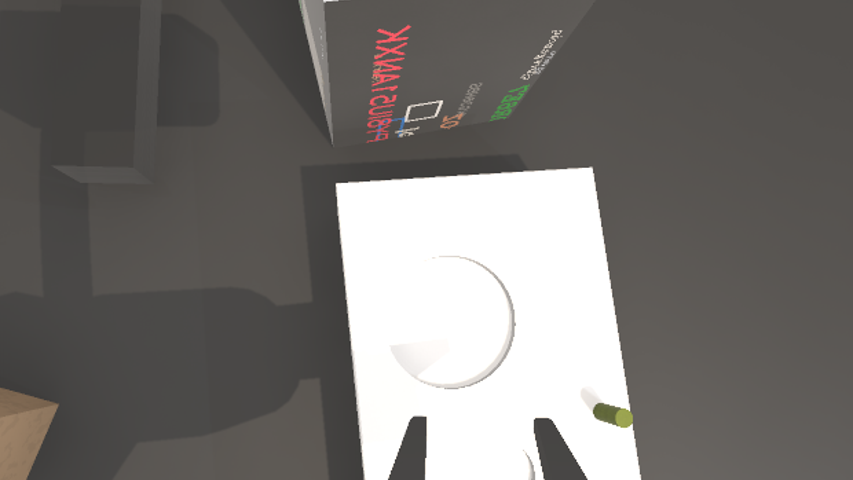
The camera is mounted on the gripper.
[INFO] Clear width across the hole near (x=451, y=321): 4.6 cm
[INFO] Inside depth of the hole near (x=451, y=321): 0.4 cm
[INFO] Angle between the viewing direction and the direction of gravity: 14 degrees
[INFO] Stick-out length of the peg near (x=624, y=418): 1.5 cm
